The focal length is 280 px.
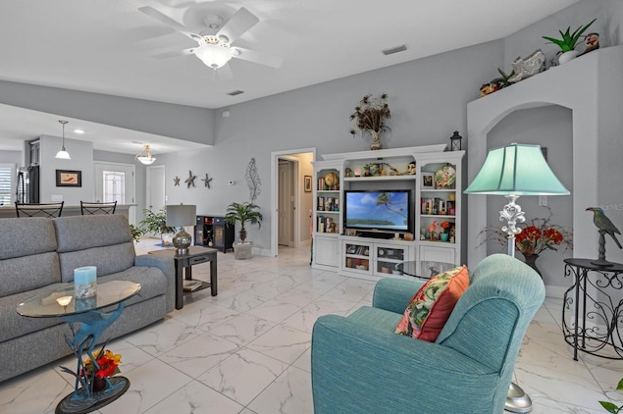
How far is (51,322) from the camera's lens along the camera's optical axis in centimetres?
205

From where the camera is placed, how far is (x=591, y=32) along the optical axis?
290 centimetres

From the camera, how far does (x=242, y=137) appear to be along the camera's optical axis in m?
6.37

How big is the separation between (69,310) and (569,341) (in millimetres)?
3691

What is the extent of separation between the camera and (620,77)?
2.45 m

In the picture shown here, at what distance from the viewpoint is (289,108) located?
563cm

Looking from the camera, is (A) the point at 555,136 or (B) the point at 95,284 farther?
(A) the point at 555,136

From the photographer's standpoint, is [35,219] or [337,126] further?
[337,126]

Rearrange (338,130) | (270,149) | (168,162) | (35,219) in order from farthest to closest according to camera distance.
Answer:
1. (168,162)
2. (270,149)
3. (338,130)
4. (35,219)

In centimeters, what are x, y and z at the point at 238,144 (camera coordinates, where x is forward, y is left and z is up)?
(646, 165, 142)

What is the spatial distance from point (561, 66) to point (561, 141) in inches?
39.6

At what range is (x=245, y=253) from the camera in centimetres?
577

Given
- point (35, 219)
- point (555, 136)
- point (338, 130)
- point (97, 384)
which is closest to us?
point (97, 384)

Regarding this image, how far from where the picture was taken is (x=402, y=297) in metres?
1.99

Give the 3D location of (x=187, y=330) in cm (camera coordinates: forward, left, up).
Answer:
(268, 116, -116)

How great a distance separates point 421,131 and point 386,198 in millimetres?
1157

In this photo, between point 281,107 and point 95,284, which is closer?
point 95,284

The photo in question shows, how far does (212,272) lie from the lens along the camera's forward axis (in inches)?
140

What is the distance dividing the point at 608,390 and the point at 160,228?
24.7ft

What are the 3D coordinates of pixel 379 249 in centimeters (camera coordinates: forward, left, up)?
(429, -102, -64)

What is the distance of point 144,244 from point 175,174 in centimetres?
206

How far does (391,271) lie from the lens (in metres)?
4.20

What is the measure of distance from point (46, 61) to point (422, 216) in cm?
529
